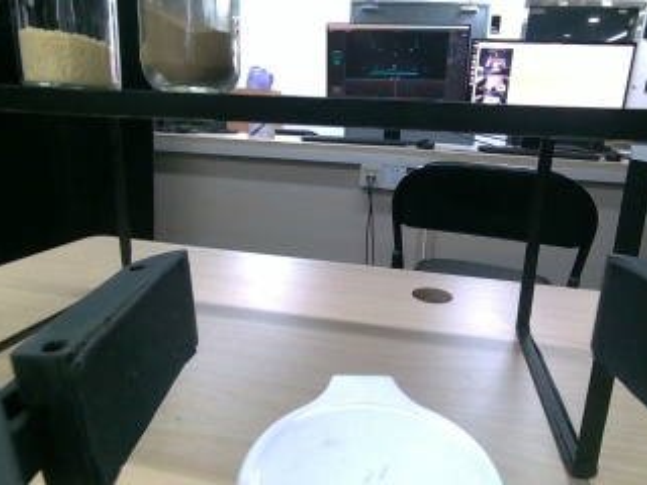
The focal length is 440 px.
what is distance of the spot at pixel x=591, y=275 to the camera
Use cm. 151.9
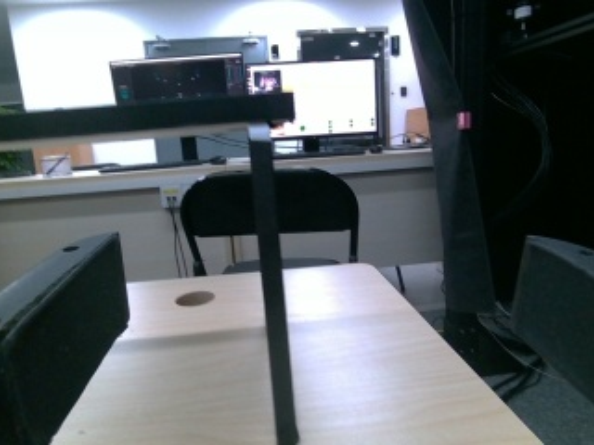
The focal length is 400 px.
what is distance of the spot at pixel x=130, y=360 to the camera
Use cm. 37.0
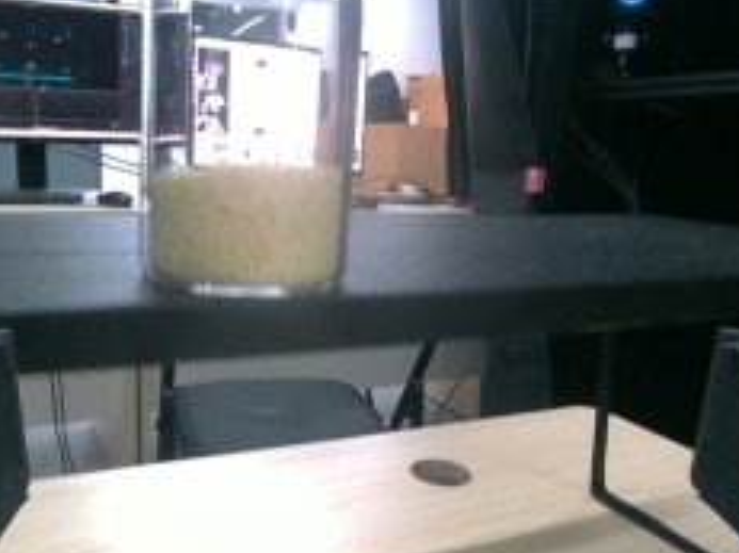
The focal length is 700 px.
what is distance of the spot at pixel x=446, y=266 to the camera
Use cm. 24.9
